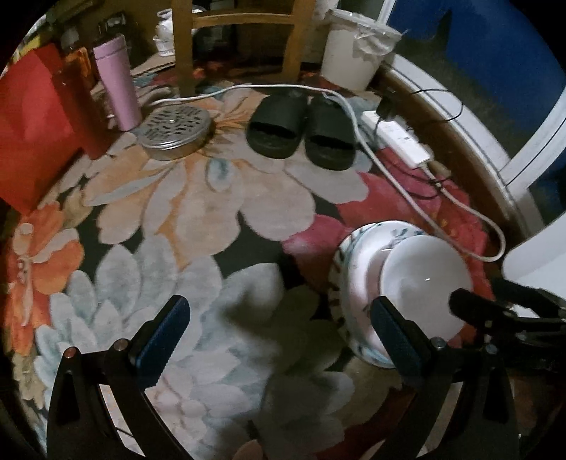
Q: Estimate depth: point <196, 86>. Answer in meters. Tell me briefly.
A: 0.440 m or so.
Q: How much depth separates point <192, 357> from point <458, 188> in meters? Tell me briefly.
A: Estimated 0.209 m.
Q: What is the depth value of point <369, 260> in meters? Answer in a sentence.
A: I'd say 0.249 m.
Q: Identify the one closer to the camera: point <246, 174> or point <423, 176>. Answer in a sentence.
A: I'd say point <246, 174>.
